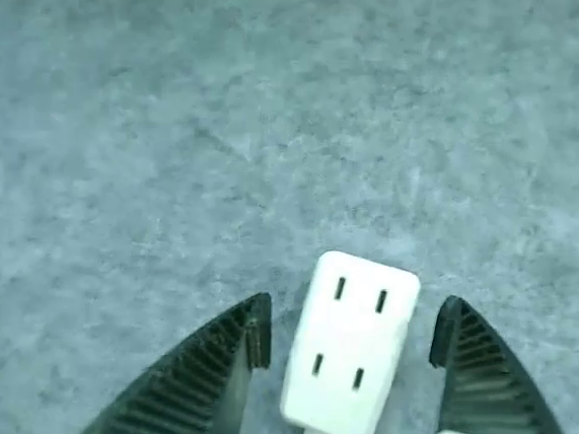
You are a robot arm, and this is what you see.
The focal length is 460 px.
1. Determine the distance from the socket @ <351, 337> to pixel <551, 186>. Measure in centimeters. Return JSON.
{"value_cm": 7.8}
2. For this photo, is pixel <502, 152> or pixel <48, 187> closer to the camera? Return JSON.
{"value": "pixel <502, 152>"}
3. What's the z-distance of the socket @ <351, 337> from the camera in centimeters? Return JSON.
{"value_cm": 12.4}
